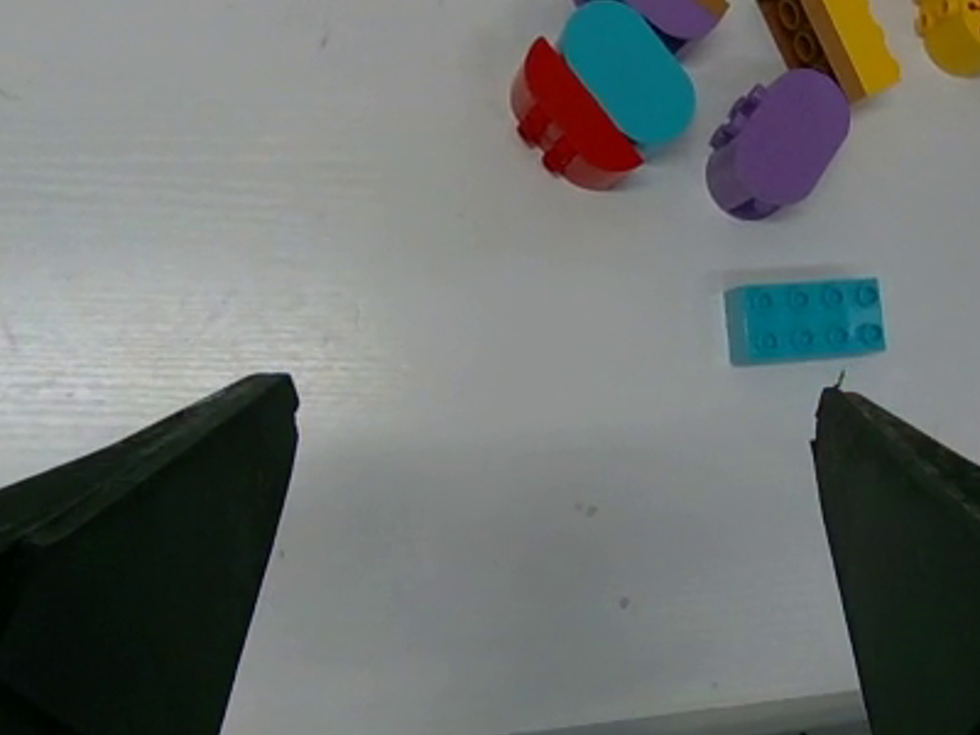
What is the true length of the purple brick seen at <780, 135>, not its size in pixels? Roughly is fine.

69 millimeters

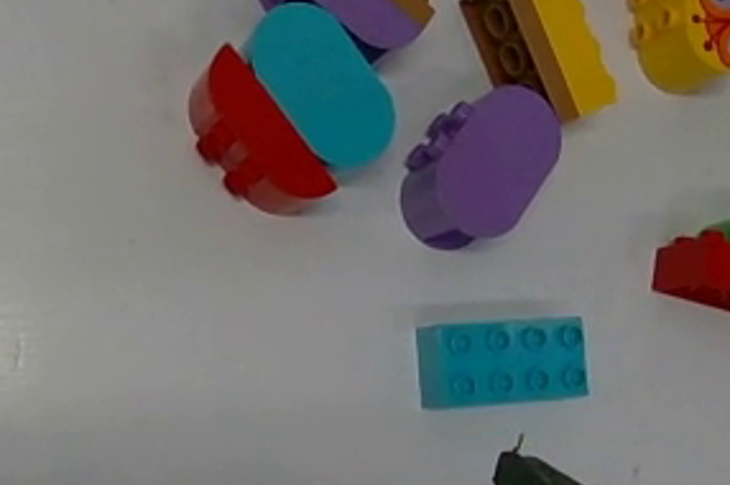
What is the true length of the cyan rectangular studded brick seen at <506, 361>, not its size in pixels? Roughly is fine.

67 millimeters

